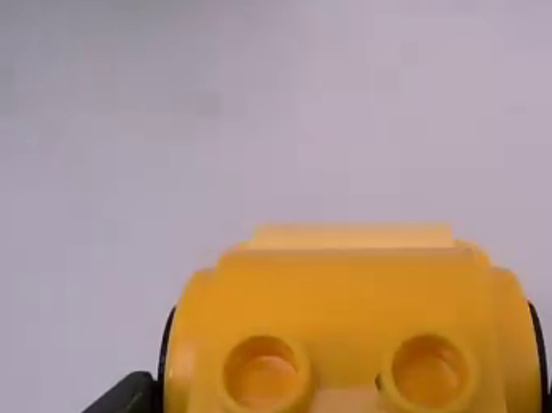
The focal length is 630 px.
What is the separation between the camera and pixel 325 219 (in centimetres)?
19.2

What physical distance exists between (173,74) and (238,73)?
2.3cm

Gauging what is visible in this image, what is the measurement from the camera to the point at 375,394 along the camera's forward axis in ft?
0.217

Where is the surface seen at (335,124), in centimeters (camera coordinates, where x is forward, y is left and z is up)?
(20.9, -2.0, 2.7)

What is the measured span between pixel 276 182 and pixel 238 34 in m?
0.066

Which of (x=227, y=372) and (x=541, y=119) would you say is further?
(x=541, y=119)

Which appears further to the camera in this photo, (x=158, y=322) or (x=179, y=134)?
(x=179, y=134)

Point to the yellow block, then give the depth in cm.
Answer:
[345, 322], 7.1 cm

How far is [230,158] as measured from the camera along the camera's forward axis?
0.678ft

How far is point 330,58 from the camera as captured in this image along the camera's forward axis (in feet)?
0.732

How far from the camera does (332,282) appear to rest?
0.075 m

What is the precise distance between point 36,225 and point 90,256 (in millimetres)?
22

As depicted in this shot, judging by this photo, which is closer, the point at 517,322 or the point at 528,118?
the point at 517,322

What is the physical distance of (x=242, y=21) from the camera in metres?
0.236

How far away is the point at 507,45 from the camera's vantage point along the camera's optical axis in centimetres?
21.8

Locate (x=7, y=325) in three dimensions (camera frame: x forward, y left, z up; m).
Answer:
(0.188, 0.075, -0.033)

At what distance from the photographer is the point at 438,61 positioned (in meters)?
0.217
